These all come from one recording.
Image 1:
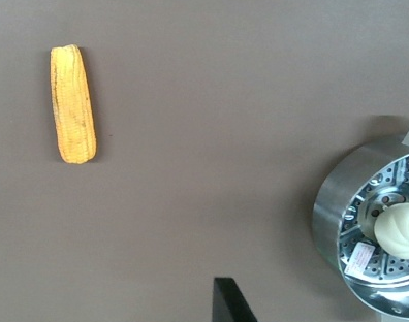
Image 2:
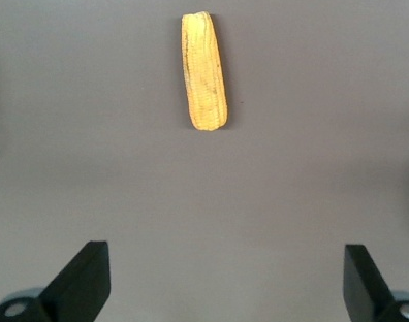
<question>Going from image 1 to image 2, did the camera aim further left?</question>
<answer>Yes.</answer>
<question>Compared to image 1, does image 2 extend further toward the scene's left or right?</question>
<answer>Left.</answer>
